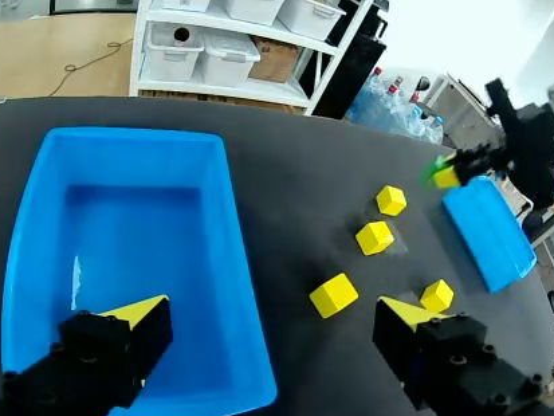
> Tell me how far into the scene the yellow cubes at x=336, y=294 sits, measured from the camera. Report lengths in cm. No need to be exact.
25
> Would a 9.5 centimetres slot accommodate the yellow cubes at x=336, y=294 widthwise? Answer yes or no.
yes
